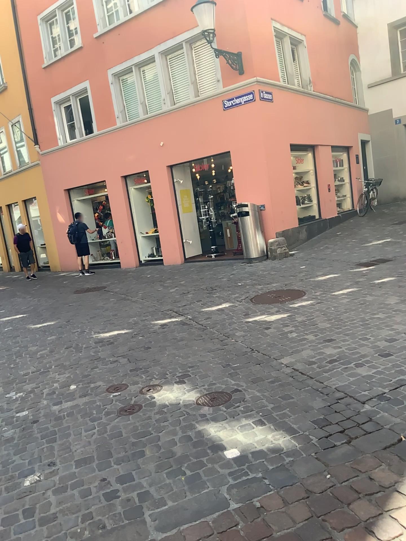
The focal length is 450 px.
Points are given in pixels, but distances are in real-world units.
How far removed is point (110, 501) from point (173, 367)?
1.76m

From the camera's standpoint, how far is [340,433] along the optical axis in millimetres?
2480

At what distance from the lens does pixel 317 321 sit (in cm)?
461

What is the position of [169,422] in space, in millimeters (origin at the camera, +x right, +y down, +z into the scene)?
(-219, 971, 2852)

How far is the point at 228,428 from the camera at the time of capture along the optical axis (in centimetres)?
268

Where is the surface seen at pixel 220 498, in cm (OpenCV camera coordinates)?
(7, 105, 206)

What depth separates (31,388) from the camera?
12.7 ft

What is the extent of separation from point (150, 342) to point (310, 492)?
9.73 feet

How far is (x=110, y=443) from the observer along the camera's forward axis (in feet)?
8.85

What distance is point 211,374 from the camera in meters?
3.62

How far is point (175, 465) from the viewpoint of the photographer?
2.38m

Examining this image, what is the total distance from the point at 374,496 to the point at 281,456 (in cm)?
51

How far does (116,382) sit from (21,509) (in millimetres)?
1510

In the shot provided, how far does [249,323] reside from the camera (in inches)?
193

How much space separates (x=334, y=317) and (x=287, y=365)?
130cm

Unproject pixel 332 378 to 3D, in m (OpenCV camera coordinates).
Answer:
(0.91, 0.78, 3.20)

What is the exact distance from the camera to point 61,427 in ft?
9.96
